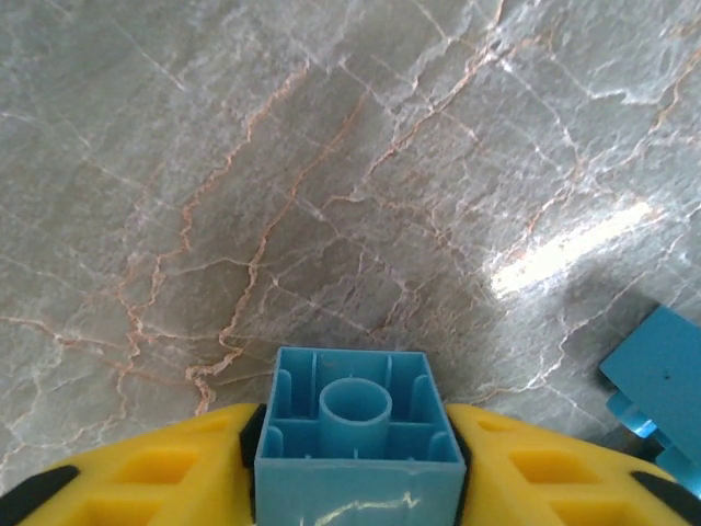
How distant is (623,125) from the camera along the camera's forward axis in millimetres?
78

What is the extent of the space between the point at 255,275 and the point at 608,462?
2.67 inches

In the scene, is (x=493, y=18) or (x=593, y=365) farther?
(x=593, y=365)

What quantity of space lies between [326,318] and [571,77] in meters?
0.064

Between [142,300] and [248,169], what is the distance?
3.5 centimetres

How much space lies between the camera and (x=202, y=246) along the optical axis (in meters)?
0.084

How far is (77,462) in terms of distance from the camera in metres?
0.064

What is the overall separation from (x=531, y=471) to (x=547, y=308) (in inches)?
1.36

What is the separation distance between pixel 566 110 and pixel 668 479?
0.200 feet

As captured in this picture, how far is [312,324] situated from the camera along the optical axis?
0.298 feet

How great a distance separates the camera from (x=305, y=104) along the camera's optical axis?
0.076 m

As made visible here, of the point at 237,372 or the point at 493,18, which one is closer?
the point at 493,18

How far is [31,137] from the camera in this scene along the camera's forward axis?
7.6cm

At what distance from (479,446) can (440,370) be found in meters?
0.027

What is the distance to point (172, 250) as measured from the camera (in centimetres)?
8.4

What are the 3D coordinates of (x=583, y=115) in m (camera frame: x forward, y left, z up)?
(0.078, -0.043, 0.027)

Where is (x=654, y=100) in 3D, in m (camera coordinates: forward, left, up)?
(0.077, -0.056, 0.029)

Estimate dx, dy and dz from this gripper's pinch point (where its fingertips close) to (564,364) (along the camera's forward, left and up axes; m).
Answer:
(0.003, -0.048, 0.012)

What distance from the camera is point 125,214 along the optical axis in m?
0.082

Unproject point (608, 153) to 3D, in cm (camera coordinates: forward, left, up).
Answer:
(8.0, -4.9, 2.1)

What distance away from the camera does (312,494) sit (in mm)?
69

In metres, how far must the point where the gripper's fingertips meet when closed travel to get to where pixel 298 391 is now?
0.014

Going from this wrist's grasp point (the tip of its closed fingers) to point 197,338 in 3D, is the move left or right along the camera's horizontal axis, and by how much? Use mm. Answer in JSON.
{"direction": "left", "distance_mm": 33}
